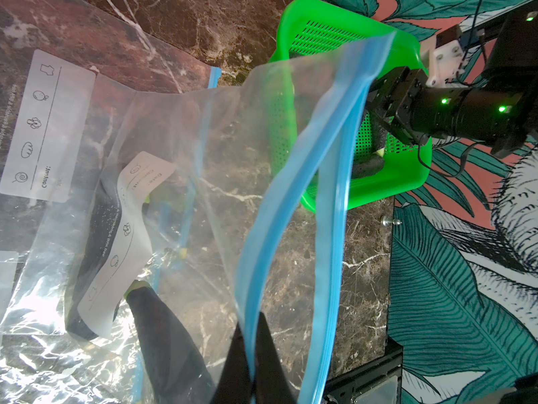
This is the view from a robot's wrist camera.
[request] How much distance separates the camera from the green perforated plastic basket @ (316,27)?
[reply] 31.4 cm
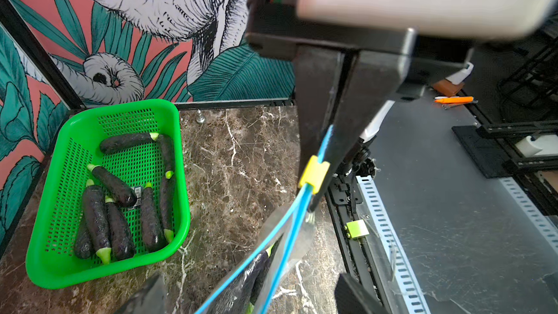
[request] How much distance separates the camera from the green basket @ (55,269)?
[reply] 37.4 cm
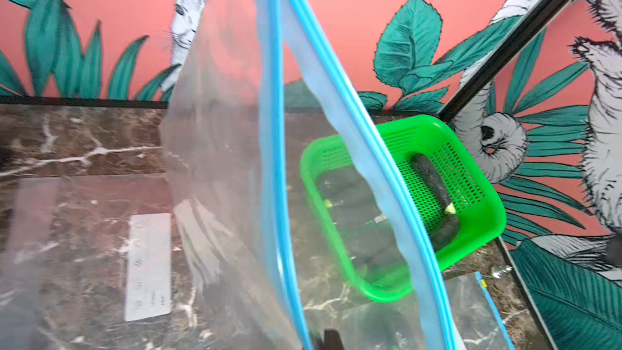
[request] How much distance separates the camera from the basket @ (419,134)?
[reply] 64.0 cm
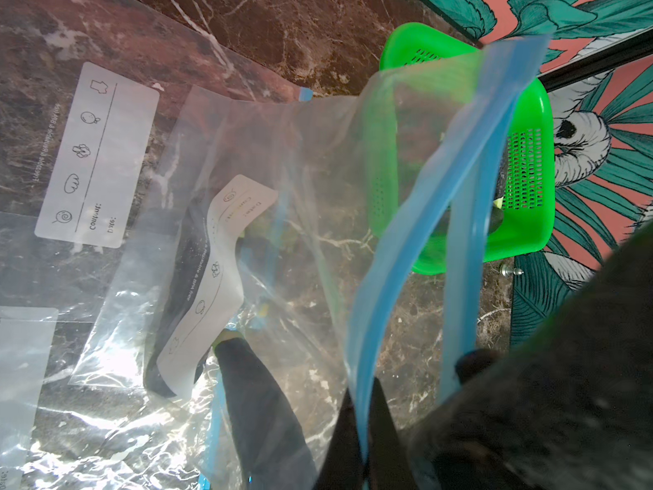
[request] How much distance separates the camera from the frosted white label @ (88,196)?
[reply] 23.2 cm
